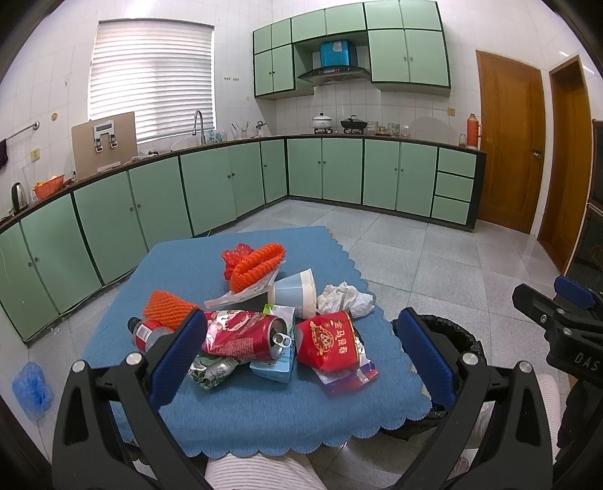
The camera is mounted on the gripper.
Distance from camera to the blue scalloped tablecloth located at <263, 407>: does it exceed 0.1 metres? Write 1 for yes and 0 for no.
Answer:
1
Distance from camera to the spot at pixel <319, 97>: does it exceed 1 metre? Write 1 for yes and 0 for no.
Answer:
1
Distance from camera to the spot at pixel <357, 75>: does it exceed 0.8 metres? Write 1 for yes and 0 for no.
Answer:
1
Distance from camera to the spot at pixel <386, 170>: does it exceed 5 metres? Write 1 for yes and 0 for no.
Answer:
0
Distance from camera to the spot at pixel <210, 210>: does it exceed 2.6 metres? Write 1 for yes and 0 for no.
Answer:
0
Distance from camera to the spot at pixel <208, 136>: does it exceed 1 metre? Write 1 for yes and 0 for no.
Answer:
1
